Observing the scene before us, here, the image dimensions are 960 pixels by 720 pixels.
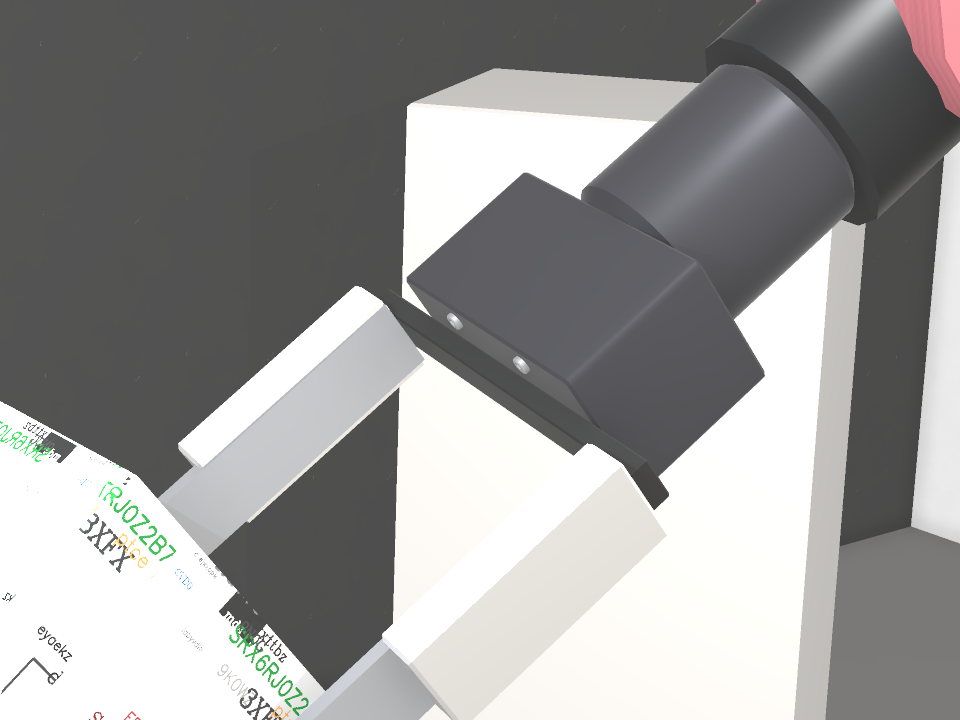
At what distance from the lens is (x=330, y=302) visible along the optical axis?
3.537 metres

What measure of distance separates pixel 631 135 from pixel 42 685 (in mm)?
2040

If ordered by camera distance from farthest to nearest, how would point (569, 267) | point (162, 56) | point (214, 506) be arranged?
point (162, 56) → point (214, 506) → point (569, 267)

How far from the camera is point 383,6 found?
3476 mm

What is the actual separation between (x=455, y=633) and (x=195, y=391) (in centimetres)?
293.1

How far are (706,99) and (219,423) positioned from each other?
159 millimetres

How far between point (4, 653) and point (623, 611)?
2172 mm

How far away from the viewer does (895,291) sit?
14.583ft

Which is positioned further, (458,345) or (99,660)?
(458,345)

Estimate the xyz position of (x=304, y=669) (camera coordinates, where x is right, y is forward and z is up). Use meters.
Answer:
(-0.041, 0.521, -0.073)

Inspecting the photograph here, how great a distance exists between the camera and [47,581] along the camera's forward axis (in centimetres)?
47.3

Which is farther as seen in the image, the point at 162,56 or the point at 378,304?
the point at 162,56

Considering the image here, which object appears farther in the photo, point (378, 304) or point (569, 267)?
point (378, 304)

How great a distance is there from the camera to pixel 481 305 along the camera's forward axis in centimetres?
57.3

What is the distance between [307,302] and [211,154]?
30.9 cm

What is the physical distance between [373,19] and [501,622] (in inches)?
118.83

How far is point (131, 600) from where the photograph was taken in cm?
48.7

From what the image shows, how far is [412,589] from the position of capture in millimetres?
2683

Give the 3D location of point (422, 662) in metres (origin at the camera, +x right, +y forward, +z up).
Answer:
(-0.013, 0.506, -0.069)

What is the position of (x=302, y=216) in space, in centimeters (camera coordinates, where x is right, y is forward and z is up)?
(-27.7, 346.4, 22.4)

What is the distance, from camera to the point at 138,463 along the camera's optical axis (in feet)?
11.053

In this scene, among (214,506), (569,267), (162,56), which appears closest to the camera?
(569,267)

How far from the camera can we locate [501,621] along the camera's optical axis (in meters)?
0.514
